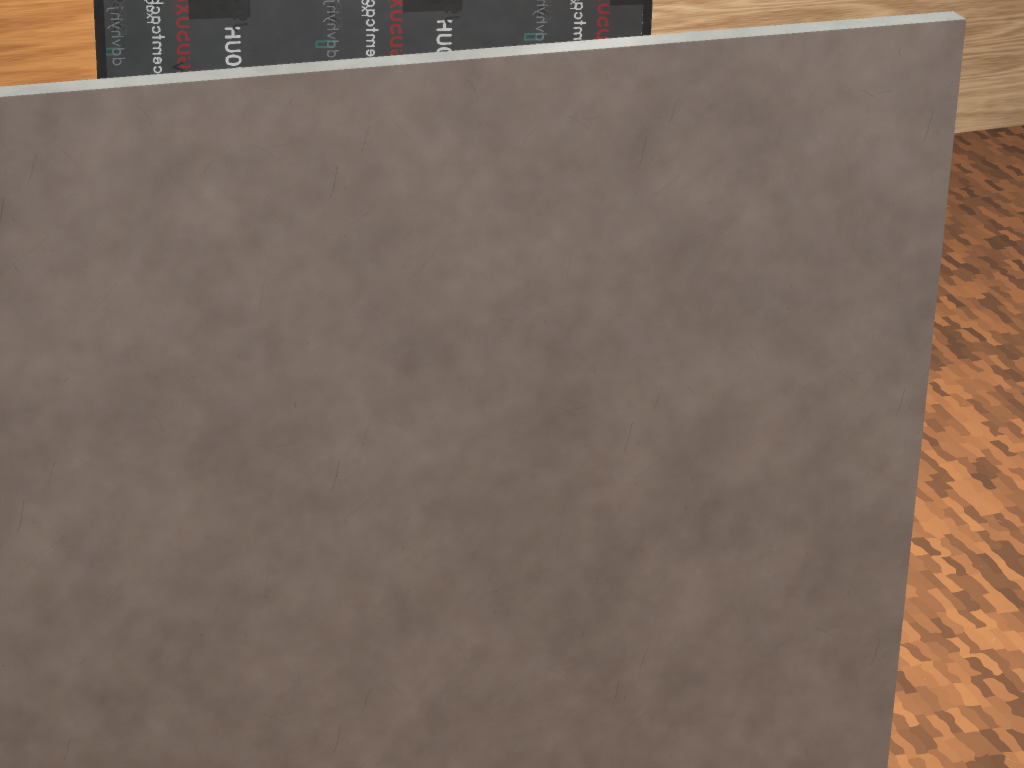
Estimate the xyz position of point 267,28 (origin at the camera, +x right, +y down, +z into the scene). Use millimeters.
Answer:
(-228, -331, 2346)

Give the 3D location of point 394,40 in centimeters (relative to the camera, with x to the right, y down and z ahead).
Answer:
(-11.1, -32.4, 237.5)

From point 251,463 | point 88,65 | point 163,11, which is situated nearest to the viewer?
point 251,463

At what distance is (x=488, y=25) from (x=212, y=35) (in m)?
0.261

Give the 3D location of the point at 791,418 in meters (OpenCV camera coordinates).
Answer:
(0.210, 0.026, 1.896)

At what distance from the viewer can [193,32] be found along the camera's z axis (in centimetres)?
233.5

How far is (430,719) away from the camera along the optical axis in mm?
1906

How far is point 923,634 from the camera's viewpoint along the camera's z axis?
3.844 m

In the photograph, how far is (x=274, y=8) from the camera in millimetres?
2340

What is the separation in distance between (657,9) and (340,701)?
3.782 metres

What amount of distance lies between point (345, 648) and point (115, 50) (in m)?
0.733

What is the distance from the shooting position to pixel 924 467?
4.350 m

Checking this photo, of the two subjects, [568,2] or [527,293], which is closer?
[527,293]

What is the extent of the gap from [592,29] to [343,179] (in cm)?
76.3

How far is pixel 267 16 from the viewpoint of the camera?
92.19 inches

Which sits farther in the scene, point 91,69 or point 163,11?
point 91,69

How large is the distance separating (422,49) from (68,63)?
2107 mm

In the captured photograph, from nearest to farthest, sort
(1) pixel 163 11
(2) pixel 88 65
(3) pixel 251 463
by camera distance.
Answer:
(3) pixel 251 463
(1) pixel 163 11
(2) pixel 88 65

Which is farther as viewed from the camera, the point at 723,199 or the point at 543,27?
the point at 543,27

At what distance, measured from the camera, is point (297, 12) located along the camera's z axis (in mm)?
2345

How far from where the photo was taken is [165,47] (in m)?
2.336

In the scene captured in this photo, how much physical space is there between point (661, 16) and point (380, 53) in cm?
318.2

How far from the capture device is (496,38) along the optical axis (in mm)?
2393
